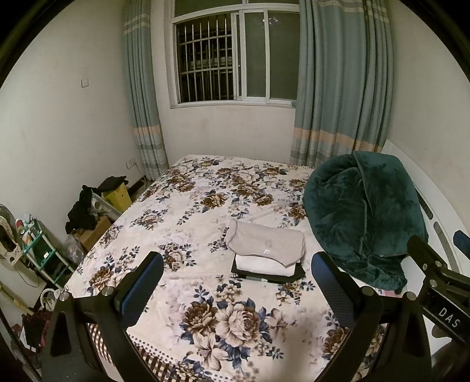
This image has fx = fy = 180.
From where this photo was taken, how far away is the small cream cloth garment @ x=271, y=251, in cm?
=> Approx. 66 centimeters
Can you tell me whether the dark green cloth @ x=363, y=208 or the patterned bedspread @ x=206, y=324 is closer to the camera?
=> The patterned bedspread
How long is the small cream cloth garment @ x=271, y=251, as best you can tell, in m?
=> Approx. 0.30 meters
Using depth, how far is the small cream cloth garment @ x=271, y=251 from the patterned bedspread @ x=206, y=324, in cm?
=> Approx. 39 centimeters
